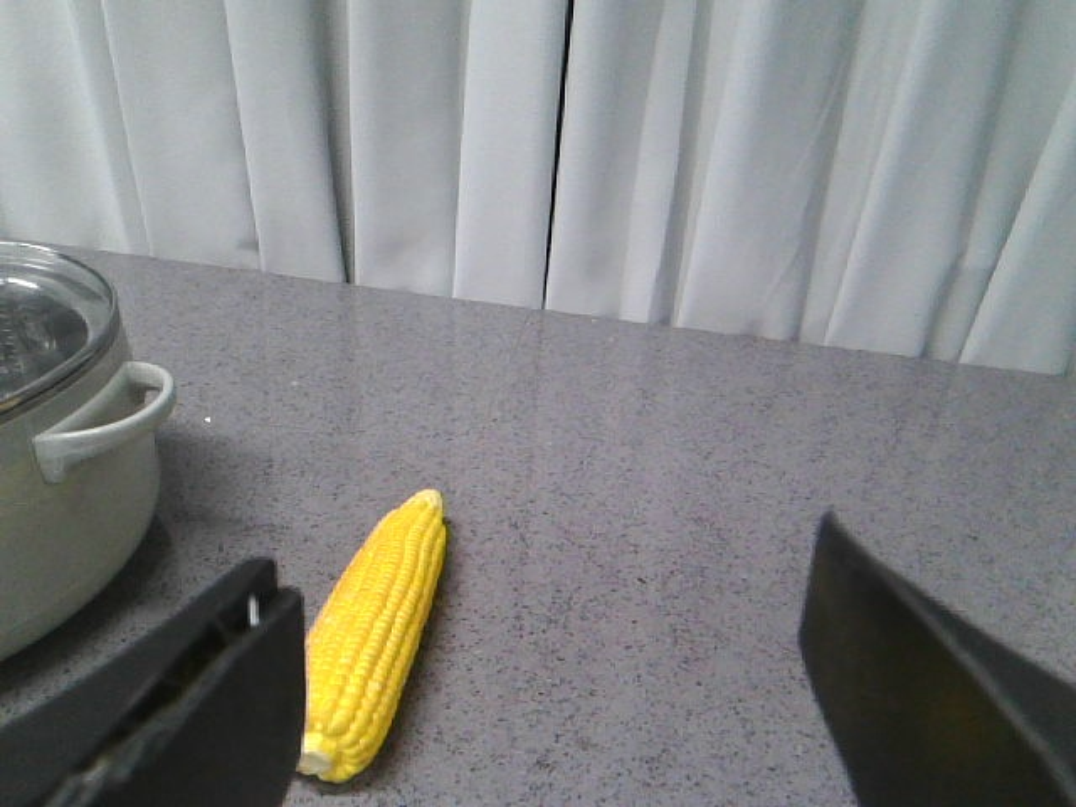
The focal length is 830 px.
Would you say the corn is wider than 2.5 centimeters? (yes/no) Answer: Yes
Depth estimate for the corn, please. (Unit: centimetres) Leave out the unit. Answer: 37.5
